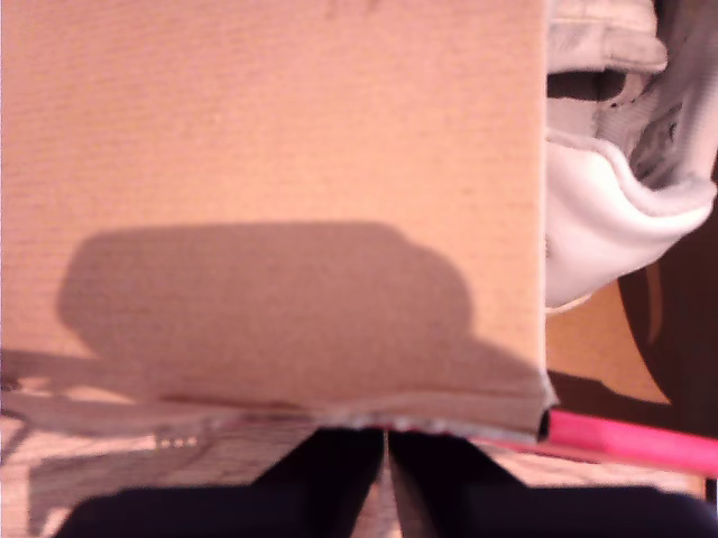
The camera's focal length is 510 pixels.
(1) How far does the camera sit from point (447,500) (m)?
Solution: 0.066 meters
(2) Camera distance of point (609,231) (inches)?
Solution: 6.4 inches
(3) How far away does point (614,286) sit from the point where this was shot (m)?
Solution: 0.246 meters
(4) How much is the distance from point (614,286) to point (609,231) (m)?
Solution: 0.094 meters
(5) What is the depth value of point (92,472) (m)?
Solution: 0.177 meters
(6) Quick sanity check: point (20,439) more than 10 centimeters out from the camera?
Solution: yep
